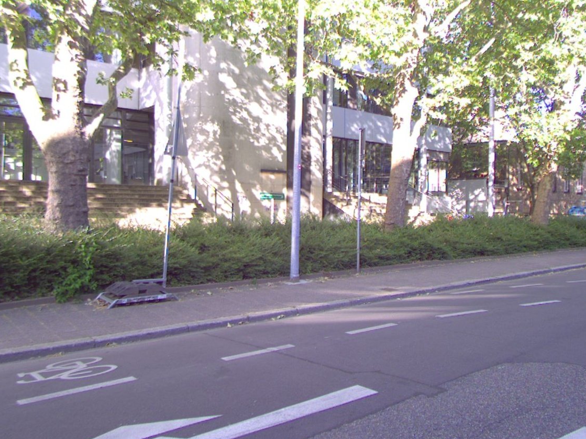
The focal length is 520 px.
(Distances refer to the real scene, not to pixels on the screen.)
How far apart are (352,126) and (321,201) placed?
30.7 ft

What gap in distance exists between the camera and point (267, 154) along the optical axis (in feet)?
66.9

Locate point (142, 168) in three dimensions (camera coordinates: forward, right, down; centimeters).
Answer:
(2440, -710, -231)

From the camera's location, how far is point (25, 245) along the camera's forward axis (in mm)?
7538

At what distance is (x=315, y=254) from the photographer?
459 inches

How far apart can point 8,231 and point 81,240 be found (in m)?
1.01

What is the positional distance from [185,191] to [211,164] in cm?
137

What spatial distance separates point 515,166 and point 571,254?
33787mm

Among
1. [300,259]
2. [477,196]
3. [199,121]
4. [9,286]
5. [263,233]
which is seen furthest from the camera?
[477,196]

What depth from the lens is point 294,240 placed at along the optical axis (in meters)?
10.6

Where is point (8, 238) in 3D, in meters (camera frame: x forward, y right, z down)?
(7.48, -4.13, 0.26)

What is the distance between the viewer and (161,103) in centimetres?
2029

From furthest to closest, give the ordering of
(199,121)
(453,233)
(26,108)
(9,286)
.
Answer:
(199,121) > (453,233) > (26,108) > (9,286)

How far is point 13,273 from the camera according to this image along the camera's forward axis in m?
7.39

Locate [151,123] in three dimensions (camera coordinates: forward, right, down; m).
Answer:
(22.54, -6.18, -4.06)

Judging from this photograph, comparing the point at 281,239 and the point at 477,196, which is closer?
the point at 281,239

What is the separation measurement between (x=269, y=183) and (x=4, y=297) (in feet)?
45.1

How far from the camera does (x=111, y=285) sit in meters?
7.94

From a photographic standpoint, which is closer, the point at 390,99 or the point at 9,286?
the point at 9,286

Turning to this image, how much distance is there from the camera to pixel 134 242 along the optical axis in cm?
875

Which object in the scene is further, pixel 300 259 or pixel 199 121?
pixel 199 121

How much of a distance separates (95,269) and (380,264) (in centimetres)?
691

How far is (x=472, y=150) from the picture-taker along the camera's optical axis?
43973mm
